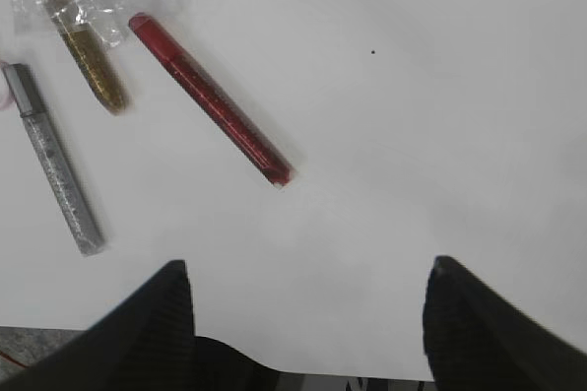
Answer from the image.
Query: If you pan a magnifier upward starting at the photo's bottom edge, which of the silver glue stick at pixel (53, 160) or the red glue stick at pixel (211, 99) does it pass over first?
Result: The silver glue stick
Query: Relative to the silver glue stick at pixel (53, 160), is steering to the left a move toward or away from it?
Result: Toward
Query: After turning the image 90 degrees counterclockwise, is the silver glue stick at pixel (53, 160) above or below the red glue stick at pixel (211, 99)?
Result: Below
